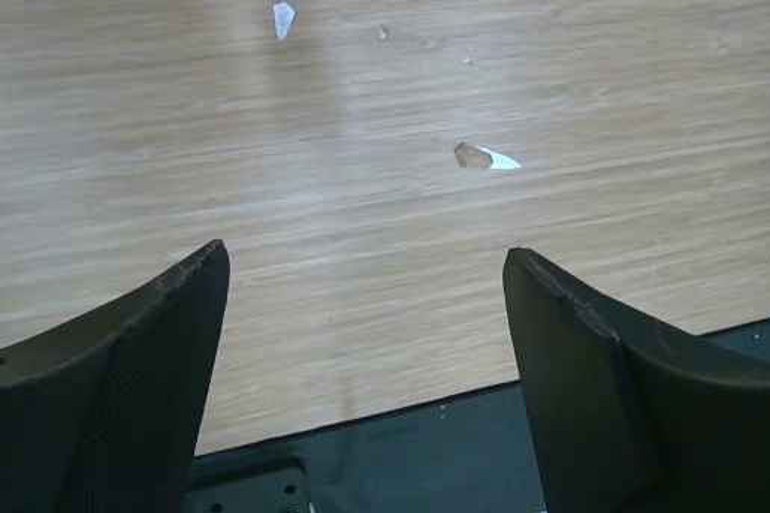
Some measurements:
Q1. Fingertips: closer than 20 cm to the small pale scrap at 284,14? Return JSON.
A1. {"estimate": true}

